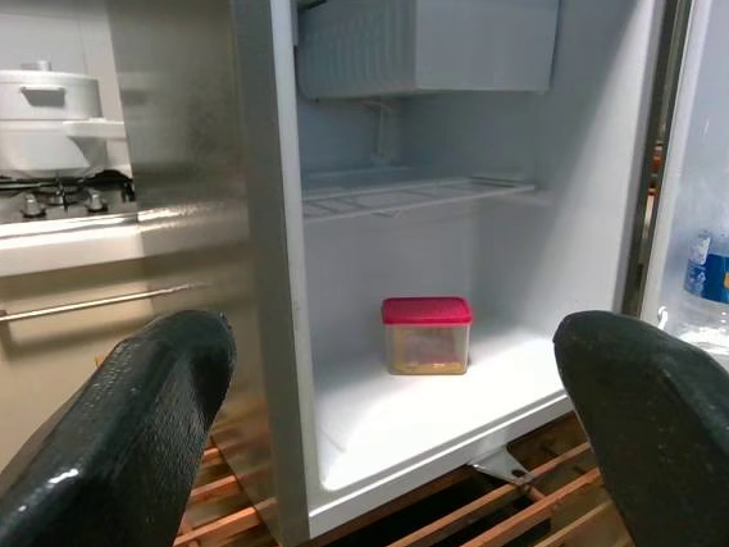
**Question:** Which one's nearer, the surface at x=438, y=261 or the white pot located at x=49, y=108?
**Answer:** The surface at x=438, y=261.

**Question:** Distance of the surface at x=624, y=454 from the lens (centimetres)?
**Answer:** 8.1 centimetres.

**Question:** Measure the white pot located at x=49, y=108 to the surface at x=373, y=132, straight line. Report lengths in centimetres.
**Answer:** 55.1 centimetres.

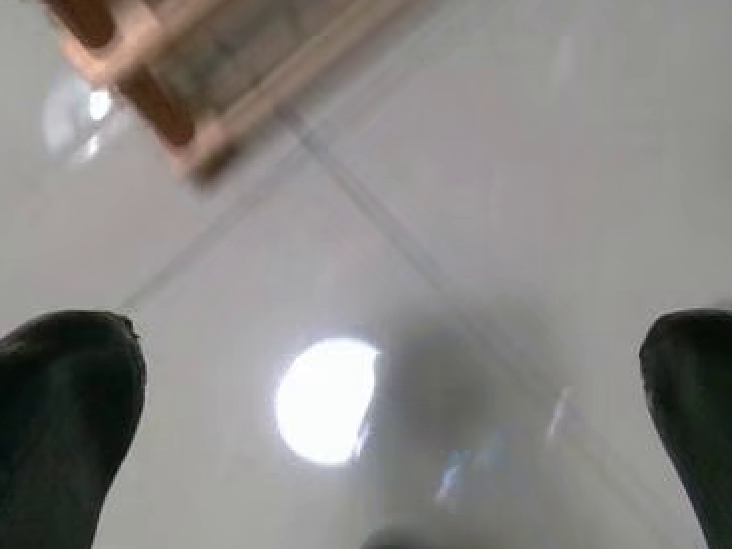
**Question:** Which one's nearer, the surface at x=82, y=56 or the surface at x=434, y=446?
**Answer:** The surface at x=82, y=56.

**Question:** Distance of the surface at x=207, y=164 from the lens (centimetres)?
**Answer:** 71.3 centimetres.

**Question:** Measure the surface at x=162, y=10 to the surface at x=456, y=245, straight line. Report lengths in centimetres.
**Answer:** 34.3 centimetres.

